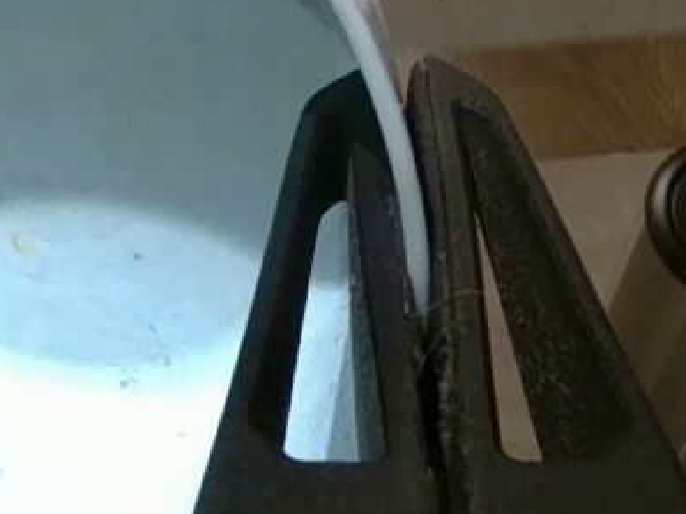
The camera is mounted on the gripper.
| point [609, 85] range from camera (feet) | 5 |
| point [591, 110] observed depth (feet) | 5 |
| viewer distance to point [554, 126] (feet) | 5 |
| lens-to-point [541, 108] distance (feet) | 5 |
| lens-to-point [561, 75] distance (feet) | 5 |
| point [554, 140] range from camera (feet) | 5 |
